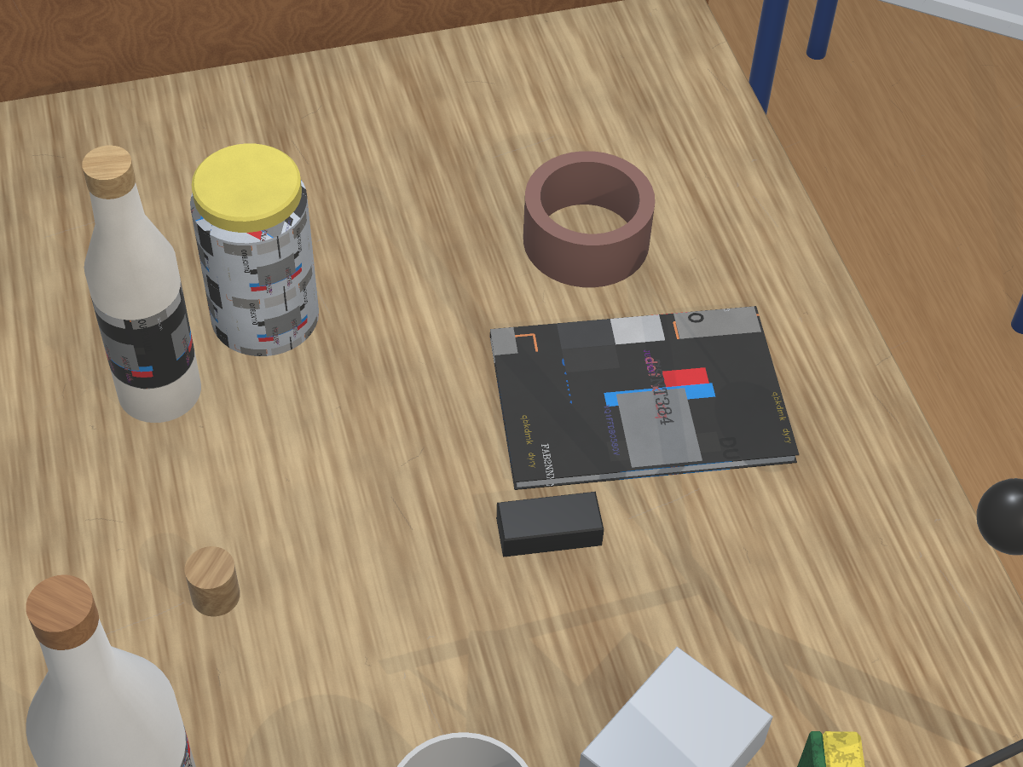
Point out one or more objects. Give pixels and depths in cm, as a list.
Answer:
- cylinder (212, 581): 108.2 cm
- bottle (137, 296): 109.3 cm

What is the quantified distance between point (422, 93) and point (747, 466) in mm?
450

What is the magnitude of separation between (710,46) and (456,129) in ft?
0.801

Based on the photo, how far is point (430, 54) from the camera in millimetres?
1446

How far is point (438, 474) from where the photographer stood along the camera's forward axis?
3.872ft

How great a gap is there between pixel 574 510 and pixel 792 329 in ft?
0.817

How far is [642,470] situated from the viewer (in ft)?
3.866

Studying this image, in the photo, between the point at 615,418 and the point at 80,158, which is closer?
the point at 615,418

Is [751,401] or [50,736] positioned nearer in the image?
[50,736]

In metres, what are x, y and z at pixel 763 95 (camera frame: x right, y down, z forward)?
(0.295, -0.337, 1.964)

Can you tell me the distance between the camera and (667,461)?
1.179m

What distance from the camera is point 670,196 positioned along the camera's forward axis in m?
1.350

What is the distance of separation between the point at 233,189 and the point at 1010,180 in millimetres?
1405

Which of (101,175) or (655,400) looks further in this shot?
(655,400)

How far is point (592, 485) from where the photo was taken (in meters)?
1.178

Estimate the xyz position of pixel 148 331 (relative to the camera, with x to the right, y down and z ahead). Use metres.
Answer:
(-0.242, -0.034, 1.123)

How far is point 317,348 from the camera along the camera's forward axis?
124.6 centimetres

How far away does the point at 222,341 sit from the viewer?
123.7cm
